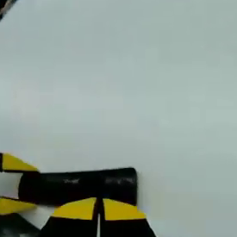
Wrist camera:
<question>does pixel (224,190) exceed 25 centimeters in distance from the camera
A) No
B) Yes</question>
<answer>A)</answer>
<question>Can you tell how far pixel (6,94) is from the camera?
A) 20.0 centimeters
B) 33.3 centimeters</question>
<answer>B)</answer>
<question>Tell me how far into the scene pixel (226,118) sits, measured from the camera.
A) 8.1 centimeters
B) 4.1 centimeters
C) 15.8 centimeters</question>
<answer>C)</answer>
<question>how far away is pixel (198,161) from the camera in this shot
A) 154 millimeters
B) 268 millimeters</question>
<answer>A)</answer>
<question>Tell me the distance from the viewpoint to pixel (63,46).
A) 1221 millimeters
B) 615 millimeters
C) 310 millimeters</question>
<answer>C)</answer>
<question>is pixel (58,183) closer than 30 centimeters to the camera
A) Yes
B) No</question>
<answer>A)</answer>
